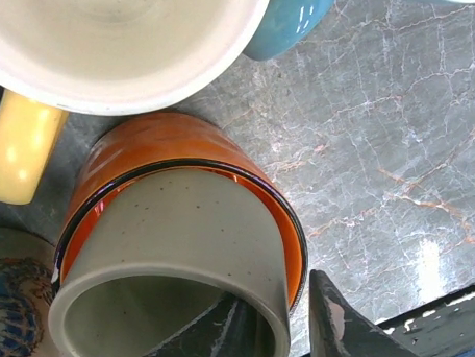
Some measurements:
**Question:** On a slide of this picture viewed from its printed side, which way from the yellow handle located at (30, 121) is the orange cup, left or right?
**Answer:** Right

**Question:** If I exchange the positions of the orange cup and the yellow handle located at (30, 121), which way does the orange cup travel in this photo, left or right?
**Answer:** Left

